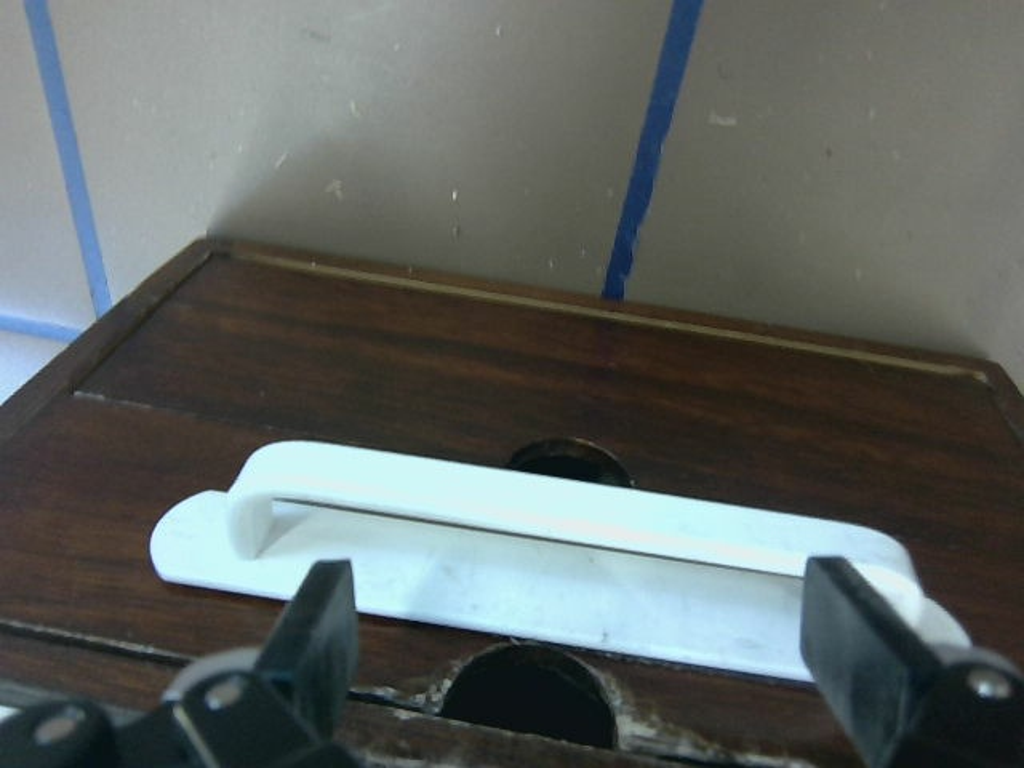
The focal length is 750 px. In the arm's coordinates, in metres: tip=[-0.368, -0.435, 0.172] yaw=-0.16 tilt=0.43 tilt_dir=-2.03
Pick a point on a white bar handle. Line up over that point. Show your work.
White bar handle: at (560, 516)
Spot straight below the gripper: (584, 512)
Error right in the picture: about -0.005 m
Error up in the picture: about -0.002 m
Picture right, in the arm's axes = (cos(yaw), sin(yaw)) = (cos(-0.16), sin(-0.16)) = (0.987, -0.159)
Picture up, in the arm's axes = (-sin(yaw), cos(yaw)) = (0.159, 0.987)
Move = error right * picture right + error up * picture up = -0.005 * (0.987, -0.159) + (-0.002) * (0.159, 0.987) = (-0.005, -0.001) m
New position = tip + move = (-0.368, -0.435) + (-0.005, -0.001) = (-0.373, -0.436) m
Distance to move = sqrt((-0.005)^2 + (-0.001)^2) = 0.005 m
Lined up already (within 0.02 m)? 0.005 < 0.02, so yes
